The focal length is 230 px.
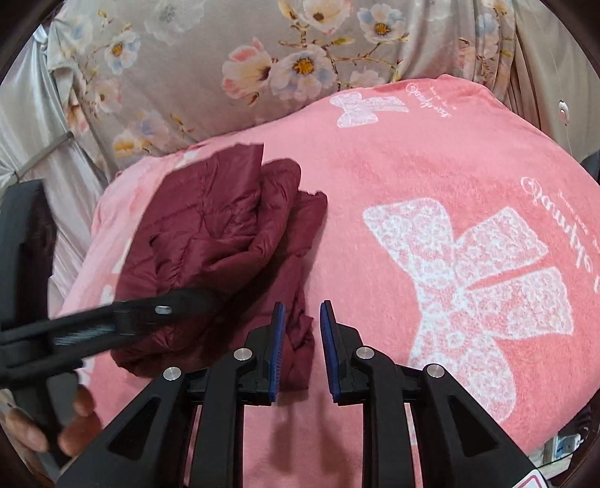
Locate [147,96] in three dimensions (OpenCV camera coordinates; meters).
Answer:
(-0.543, -0.545, 0.538)

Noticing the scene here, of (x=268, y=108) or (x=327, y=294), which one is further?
(x=268, y=108)

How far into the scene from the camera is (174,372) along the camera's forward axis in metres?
0.063

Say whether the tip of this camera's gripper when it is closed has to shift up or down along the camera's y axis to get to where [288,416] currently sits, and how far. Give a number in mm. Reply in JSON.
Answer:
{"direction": "down", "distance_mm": 106}

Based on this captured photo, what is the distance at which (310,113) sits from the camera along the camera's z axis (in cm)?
62.8

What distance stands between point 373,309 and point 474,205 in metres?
0.199

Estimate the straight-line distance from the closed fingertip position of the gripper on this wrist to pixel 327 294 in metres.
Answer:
0.113

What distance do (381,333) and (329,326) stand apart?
12.2cm

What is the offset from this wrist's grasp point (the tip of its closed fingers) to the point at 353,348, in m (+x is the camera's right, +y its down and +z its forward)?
(0.018, 0.000, -0.049)

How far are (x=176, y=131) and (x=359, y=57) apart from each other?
2.340 feet

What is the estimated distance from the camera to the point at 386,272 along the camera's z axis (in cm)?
23.1

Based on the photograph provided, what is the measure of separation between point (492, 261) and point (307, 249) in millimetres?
210

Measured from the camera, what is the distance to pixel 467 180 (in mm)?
270

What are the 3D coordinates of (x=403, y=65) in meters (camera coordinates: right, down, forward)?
(0.346, -0.633, 0.542)

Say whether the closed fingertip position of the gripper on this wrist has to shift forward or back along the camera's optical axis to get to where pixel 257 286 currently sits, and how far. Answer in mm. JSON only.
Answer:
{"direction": "forward", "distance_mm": 92}

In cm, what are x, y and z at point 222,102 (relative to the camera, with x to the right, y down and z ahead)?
(-26.7, -50.0, 62.9)

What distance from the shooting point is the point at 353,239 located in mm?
274

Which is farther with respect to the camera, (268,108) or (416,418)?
(268,108)

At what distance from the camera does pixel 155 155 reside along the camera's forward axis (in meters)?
0.781

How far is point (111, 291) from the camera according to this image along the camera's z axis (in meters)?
0.372

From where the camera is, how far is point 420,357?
0.164m

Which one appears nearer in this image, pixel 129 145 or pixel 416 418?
pixel 416 418

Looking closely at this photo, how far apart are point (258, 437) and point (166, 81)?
906mm

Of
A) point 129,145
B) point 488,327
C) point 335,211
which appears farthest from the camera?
point 129,145

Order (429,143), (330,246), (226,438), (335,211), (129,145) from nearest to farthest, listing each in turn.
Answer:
(226,438) < (330,246) < (335,211) < (429,143) < (129,145)

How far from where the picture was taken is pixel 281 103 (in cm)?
67.8

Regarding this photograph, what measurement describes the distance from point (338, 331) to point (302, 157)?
43.2 cm
